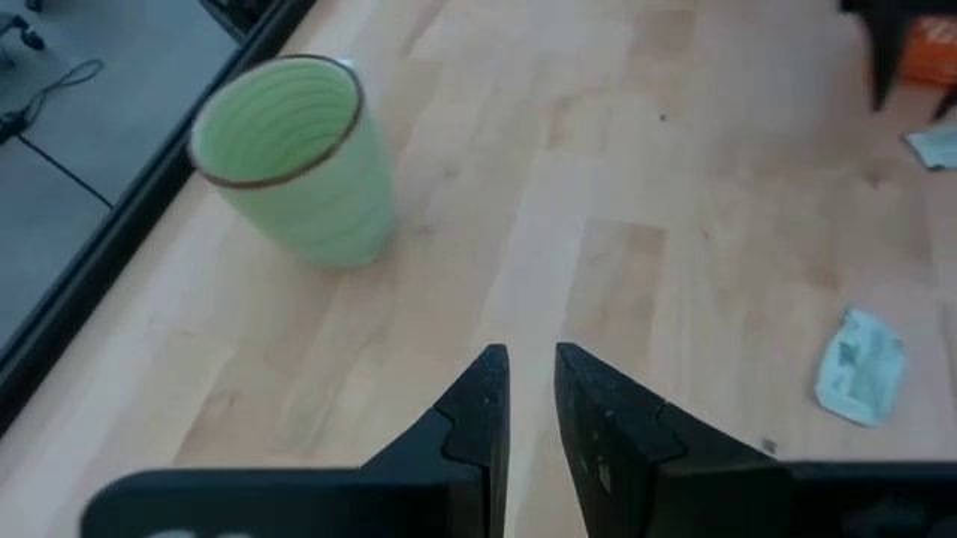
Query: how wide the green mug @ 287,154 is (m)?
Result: 0.080
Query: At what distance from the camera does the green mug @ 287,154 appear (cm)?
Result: 28.5
